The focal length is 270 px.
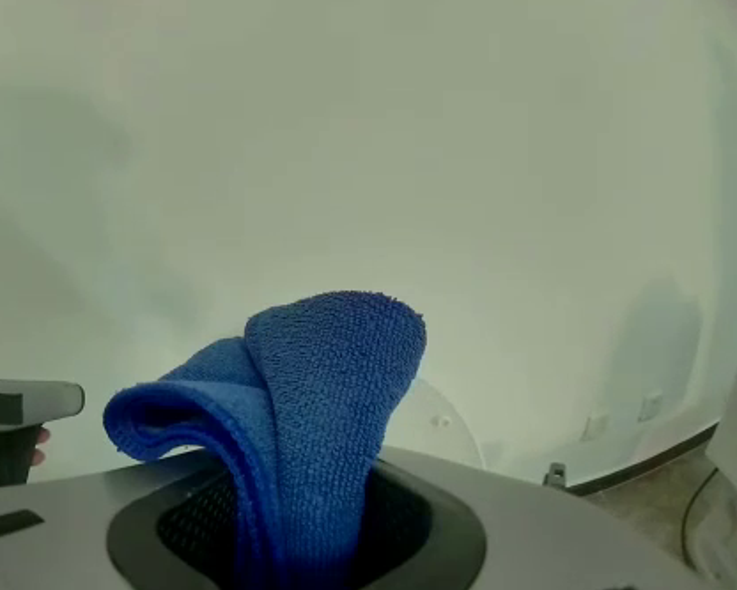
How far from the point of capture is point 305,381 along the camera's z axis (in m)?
0.08

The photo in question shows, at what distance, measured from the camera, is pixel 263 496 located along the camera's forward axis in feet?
0.20

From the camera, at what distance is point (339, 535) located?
0.07m

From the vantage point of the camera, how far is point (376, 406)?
0.08 meters

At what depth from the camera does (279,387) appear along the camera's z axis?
0.08m

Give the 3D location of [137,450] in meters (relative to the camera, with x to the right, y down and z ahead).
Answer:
(-0.079, 0.056, 0.063)

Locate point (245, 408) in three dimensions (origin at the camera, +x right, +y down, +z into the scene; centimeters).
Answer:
(-3.6, 3.4, 6.9)

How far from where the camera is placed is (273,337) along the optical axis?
0.294 ft

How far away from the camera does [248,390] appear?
0.08m

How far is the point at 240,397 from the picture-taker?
73mm

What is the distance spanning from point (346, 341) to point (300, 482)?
47 millimetres

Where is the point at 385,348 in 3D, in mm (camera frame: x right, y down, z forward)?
(6, 18, 94)

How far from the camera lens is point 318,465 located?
0.07m
